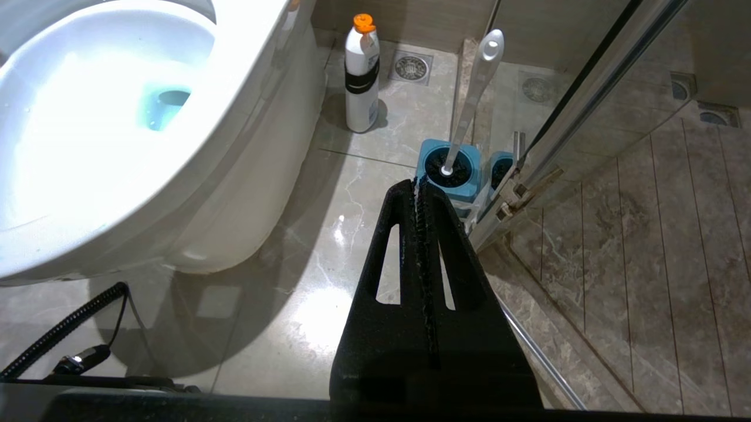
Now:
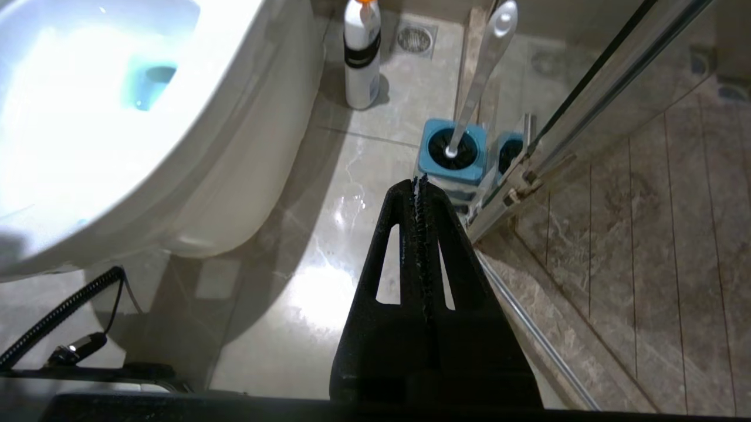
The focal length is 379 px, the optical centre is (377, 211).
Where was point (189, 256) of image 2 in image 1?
[192, 272]
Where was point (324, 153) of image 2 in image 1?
[325, 174]
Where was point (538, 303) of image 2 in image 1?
[534, 318]
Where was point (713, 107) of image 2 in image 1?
[695, 130]
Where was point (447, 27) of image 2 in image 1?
[442, 56]
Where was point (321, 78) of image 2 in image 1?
[322, 103]
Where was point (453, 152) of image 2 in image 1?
[448, 171]
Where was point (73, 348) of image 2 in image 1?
[78, 359]
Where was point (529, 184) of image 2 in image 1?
[520, 197]
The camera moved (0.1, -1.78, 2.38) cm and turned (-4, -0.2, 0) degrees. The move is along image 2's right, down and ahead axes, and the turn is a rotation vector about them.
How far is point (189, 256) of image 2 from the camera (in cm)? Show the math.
Same point in image 1: (192, 272)
Lens distortion: small
Corrected for the turn = (192, 272) rotated by (4, 0.2, 0) degrees = (195, 245)
Parallax in y = 245 − 256 = -11 px
Pixels from centre = 245 − 211 = 34 px
Depth = (focal length × move down − pixels from centre × move ahead) ÷ parallax = (379 × (-1.78) − 34 × 2.38) ÷ (-11) = (-674.62 − 80.92) ÷ (-11) = -755.54 ÷ (-11) = 68.7 cm
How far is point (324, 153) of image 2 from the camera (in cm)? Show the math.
Same point in image 1: (325, 174)
Lens distortion: small
Corrected for the turn = (325, 174) rotated by (4, 0.2, 0) degrees = (326, 147)
Parallax in y = 147 − 153 = -6 px, too small to triangulate
Depth ≈ 77.6 cm
